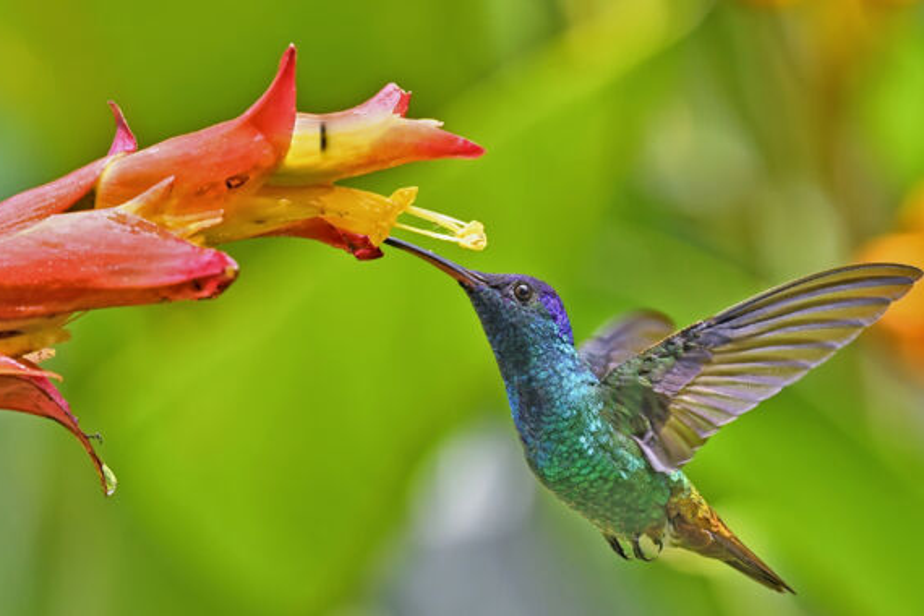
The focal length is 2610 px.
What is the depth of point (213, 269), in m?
0.338
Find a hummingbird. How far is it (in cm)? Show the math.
Position in the image: (658, 394)
Endpoints: (517, 423), (921, 273)
Apparent span = sqrt((921 - 517)**2 + (423 - 273)**2) = 431 px
True span ~ 7.6 cm
Distance from the camera = focal length * true span / apparent span = 2610 * 7.6 / 431 = 46.0 cm
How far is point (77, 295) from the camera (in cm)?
34.8
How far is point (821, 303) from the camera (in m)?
0.440
